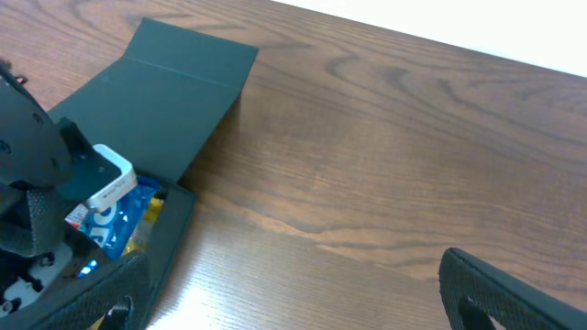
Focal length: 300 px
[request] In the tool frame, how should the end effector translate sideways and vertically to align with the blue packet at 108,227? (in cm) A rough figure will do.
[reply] Left: 17 cm, down: 10 cm.
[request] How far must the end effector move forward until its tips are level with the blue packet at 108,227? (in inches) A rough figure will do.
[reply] Roughly 6 in.
